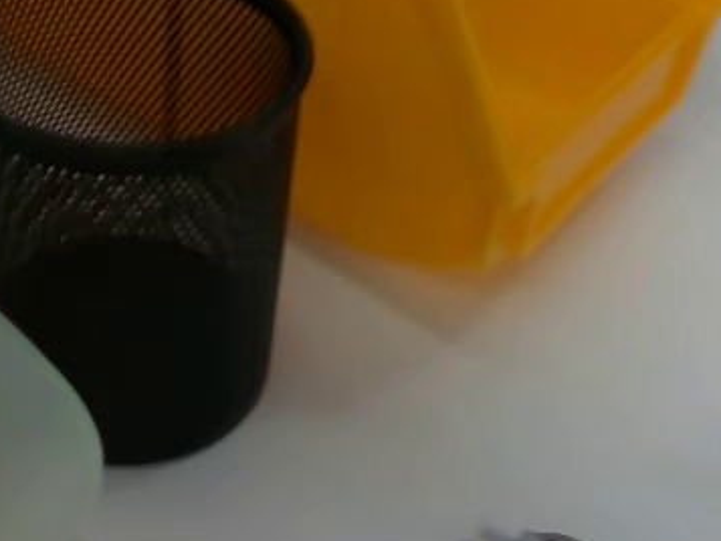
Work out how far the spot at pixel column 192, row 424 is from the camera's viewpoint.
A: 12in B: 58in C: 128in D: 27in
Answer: A
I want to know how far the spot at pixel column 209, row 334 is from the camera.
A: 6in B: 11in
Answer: B
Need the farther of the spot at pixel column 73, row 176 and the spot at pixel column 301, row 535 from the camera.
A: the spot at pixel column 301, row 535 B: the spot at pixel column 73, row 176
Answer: A
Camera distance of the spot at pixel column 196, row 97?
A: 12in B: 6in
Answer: A
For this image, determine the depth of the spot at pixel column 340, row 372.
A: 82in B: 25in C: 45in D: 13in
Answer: D
